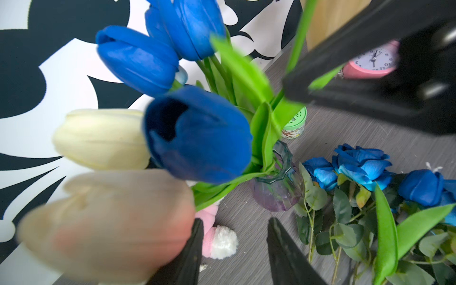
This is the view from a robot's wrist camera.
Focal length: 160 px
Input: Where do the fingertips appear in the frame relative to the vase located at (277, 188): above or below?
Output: below
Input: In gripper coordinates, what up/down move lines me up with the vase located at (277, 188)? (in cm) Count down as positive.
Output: 7.2
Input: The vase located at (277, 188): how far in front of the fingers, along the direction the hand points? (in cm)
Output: 10.6
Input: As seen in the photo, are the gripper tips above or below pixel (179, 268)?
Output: above
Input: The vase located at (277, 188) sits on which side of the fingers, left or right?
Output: right
